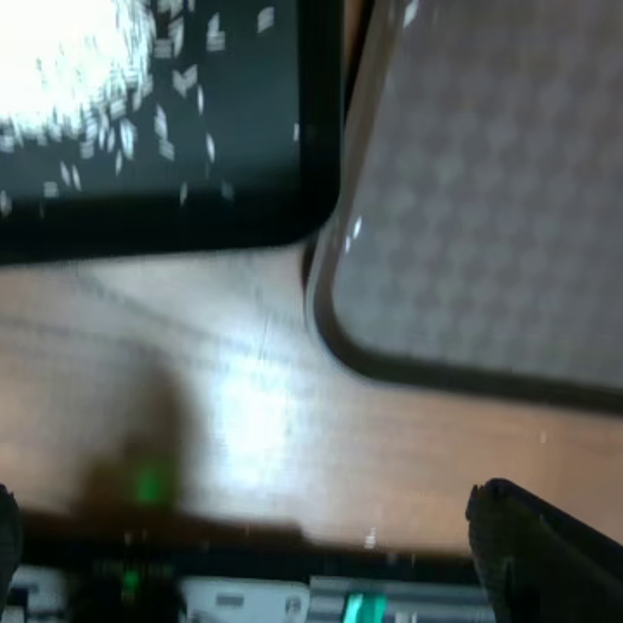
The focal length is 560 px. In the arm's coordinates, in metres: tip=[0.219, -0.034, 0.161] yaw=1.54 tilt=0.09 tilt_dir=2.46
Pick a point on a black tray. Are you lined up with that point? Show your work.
Black tray: at (260, 201)
Where the gripper would land: (217, 244)
Offset right in the picture ≈ 0.019 m
Offset up in the picture ≈ 0.020 m
Picture right, in the arm's axes = (cos(yaw), sin(yaw)) = (cos(1.54), sin(1.54)) = (0.031, 1.000)
Picture up, in the arm's axes = (-sin(yaw), cos(yaw)) = (-1.000, 0.031)
Move = offset right × picture right + offset up × picture up = 0.019 × (0.031, 1.000) + 0.020 × (-1.000, 0.031) = (-0.019, 0.020) m
Goal = tip + move = (0.219, -0.034) + (-0.019, 0.020) = (0.200, -0.014) m
Length of the move = √((-0.019)² + 0.020²) = 0.028 m
Lined up (within 0.02 m)? 0.028 ≥ 0.02, so no
